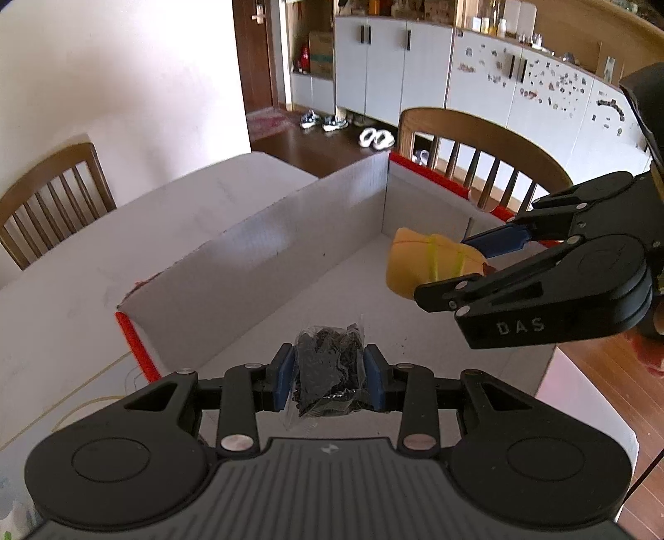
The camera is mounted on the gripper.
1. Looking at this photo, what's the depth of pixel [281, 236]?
~24.7 centimetres
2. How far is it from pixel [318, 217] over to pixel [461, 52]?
~176.6 centimetres
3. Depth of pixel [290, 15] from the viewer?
~204.3 centimetres
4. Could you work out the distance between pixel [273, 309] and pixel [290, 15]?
~296.4 centimetres
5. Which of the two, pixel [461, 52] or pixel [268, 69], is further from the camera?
pixel [268, 69]
